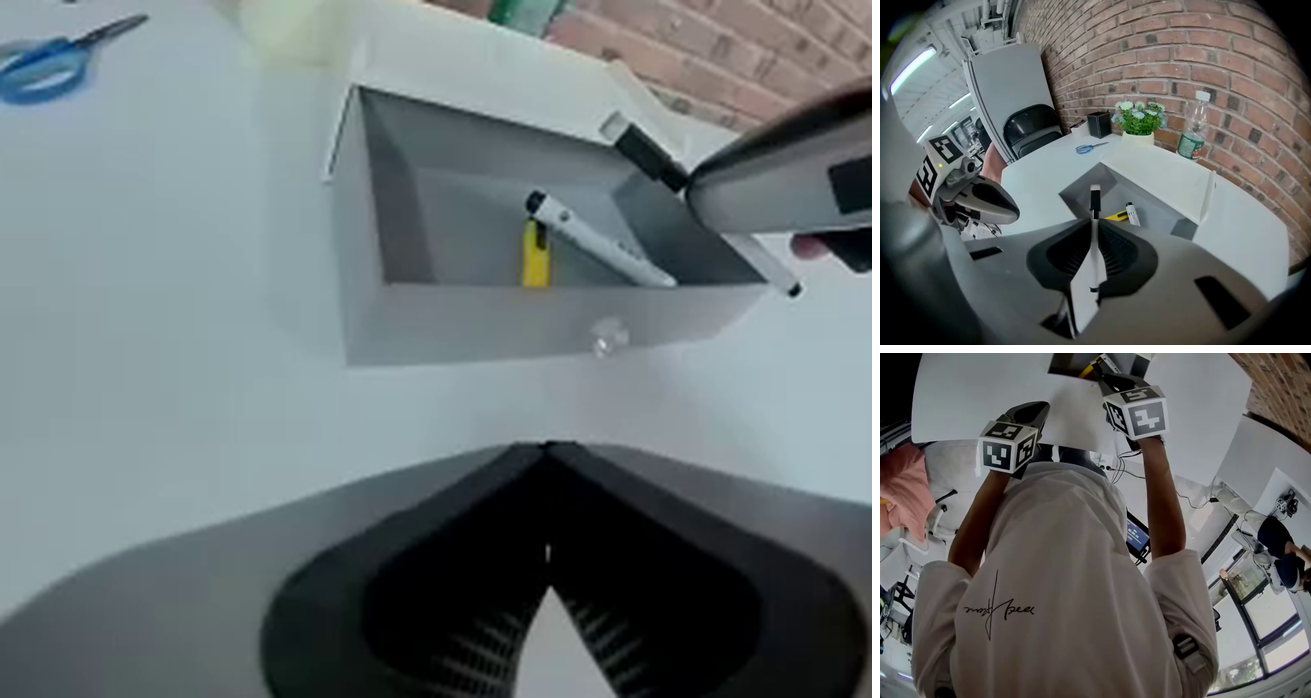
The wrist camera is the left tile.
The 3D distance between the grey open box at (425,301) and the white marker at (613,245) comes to 15cm.
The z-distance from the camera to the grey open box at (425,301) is 18cm.
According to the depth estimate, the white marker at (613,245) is 28cm from the camera.
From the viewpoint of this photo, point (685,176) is 18cm away.
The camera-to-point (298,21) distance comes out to 32cm.
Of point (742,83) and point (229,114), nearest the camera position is point (229,114).
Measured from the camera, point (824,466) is 26cm away.
